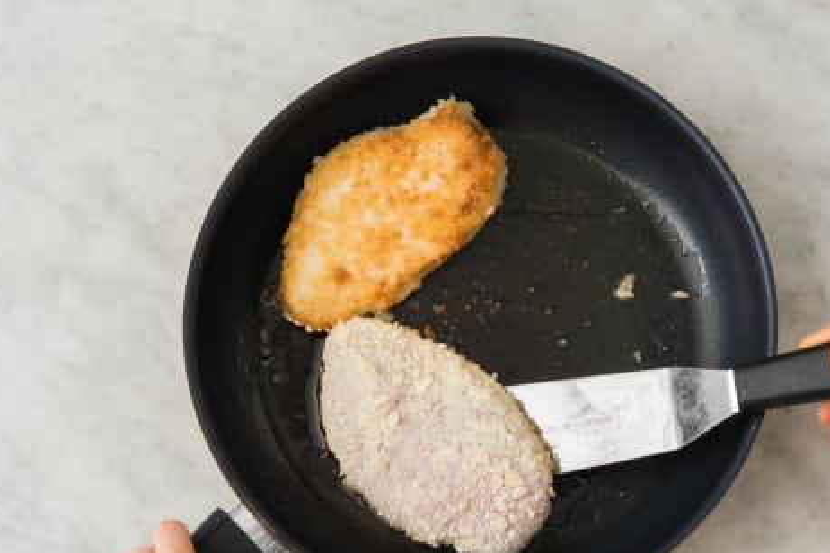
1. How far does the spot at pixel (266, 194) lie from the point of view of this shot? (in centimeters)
I'd estimate 77.7 centimeters.
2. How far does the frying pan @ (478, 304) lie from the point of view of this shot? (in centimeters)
I'd estimate 78.6 centimeters.
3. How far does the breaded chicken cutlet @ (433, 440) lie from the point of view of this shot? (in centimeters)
I'd estimate 76.7 centimeters.
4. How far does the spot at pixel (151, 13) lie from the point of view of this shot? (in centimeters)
I'd estimate 80.3 centimeters.
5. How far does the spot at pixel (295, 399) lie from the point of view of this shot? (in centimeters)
I'd estimate 78.4 centimeters.
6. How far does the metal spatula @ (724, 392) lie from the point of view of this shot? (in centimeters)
I'd estimate 72.9 centimeters.
